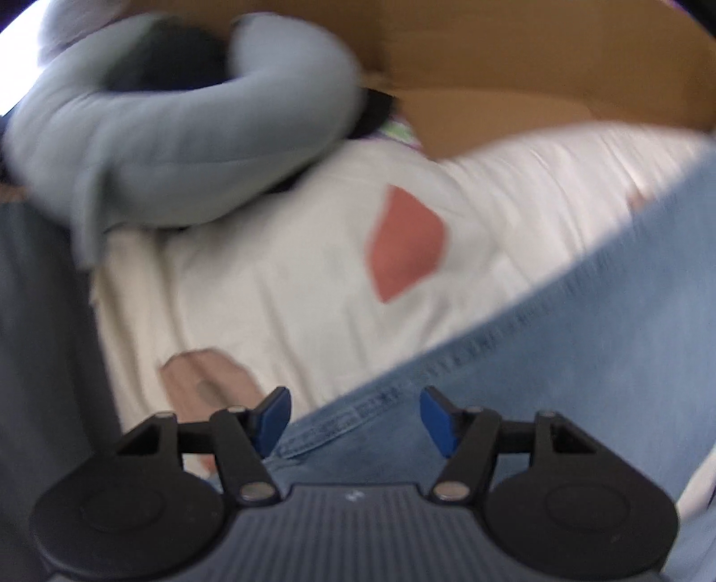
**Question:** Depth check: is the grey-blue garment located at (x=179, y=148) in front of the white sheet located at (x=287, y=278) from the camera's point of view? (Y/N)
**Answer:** Y

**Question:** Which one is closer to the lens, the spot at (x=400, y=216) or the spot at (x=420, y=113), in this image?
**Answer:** the spot at (x=400, y=216)

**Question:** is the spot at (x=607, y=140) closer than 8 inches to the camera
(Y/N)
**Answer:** N

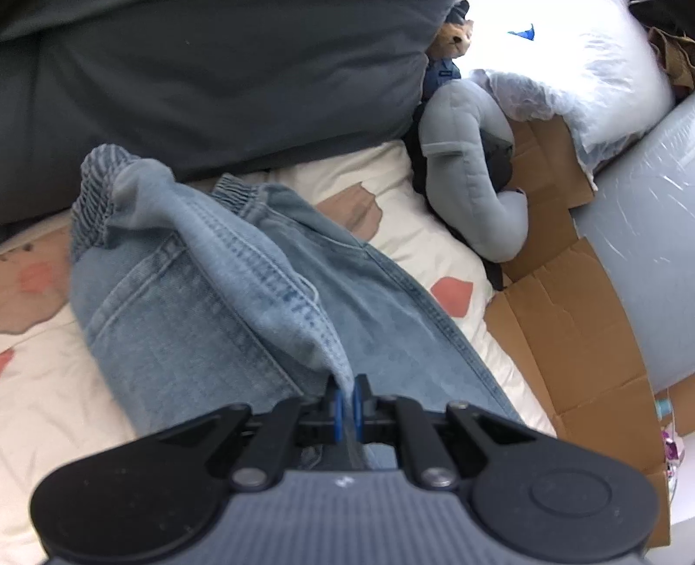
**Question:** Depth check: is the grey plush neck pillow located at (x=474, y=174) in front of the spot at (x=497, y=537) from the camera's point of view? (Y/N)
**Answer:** N

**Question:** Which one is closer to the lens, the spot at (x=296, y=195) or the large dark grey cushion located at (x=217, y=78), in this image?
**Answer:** the large dark grey cushion located at (x=217, y=78)

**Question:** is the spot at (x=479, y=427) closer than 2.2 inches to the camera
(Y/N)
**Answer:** N

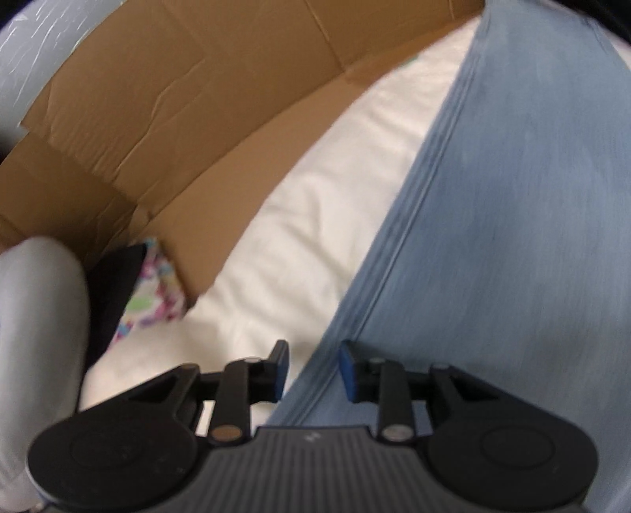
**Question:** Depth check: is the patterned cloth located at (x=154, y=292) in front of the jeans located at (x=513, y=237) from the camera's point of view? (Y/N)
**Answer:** N

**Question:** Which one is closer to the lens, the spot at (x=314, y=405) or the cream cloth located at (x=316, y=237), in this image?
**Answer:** the spot at (x=314, y=405)

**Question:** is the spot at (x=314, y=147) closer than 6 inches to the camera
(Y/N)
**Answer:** N

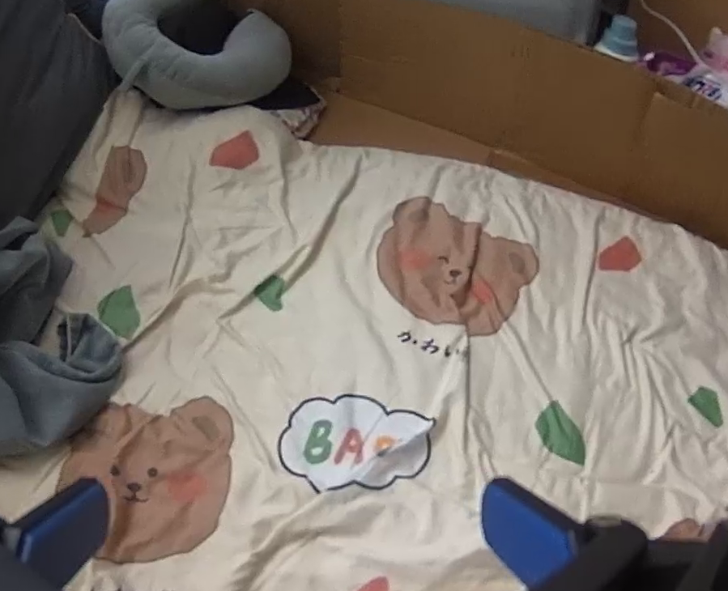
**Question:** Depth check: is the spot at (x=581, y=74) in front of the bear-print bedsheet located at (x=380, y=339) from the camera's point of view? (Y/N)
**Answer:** N

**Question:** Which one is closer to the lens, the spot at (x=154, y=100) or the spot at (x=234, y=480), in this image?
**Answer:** the spot at (x=234, y=480)

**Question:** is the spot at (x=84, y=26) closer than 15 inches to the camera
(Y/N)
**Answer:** N

